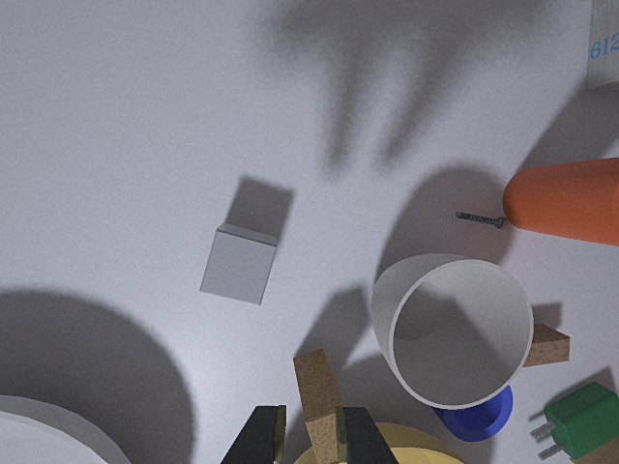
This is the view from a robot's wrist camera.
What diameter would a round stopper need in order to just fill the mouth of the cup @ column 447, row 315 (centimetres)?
about 6.9 centimeters
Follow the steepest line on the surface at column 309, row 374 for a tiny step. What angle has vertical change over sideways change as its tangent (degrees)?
about 90 degrees
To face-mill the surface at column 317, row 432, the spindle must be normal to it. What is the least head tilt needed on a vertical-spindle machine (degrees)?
about 0 degrees
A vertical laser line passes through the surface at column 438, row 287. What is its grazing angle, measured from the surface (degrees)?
about 90 degrees
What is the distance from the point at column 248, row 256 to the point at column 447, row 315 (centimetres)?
about 13.3 centimeters
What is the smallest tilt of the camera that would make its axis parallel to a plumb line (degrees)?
about 11 degrees
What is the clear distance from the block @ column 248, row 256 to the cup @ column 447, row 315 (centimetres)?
about 5.7 centimeters
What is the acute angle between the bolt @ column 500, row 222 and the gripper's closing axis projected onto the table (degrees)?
about 10 degrees
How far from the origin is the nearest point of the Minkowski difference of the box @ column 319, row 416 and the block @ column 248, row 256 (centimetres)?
about 4.9 centimeters
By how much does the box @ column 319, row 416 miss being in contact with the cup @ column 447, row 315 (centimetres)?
about 2.7 centimeters
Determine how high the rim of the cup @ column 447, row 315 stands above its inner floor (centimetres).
about 5.1 centimeters
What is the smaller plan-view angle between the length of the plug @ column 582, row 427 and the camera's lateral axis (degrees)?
about 24 degrees
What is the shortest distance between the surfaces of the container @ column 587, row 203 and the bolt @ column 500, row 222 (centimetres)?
about 0.3 centimeters
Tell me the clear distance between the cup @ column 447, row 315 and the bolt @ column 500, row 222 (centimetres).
about 2.9 centimeters
